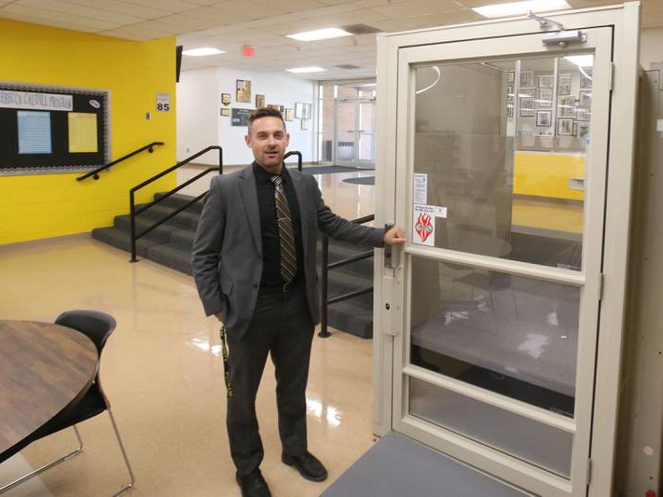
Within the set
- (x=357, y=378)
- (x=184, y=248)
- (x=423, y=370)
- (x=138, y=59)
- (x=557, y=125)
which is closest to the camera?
(x=557, y=125)

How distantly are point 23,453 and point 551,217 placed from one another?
266 cm

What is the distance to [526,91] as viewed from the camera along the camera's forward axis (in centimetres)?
229

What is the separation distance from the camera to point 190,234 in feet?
22.3

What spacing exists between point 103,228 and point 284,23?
377 centimetres

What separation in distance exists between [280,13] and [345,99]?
977cm

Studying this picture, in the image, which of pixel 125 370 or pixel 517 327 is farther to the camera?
pixel 125 370

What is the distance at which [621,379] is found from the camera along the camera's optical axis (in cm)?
216

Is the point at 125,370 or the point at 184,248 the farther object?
the point at 184,248

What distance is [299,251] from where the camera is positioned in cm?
235

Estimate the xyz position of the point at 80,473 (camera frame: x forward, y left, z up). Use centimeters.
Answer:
(260, 114, -102)

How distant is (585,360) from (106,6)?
5.85 metres

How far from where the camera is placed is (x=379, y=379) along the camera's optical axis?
109 inches

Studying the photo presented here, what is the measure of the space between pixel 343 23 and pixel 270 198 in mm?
5994

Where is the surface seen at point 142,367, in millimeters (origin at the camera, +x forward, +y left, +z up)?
(3763, 1248, -788)

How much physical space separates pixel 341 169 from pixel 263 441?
12746mm

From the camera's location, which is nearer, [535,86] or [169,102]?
[535,86]

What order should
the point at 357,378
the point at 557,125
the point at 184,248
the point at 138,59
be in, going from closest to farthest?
the point at 557,125, the point at 357,378, the point at 184,248, the point at 138,59

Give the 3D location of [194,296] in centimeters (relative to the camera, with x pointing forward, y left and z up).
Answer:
(537, 129, -45)

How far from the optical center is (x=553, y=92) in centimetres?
218

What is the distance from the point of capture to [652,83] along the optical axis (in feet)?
6.85

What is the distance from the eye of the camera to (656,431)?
7.43ft

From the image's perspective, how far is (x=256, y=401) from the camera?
327 centimetres
